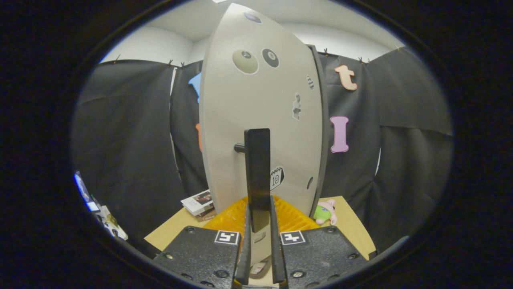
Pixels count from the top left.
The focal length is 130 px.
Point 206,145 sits 109 millimeters from the camera.
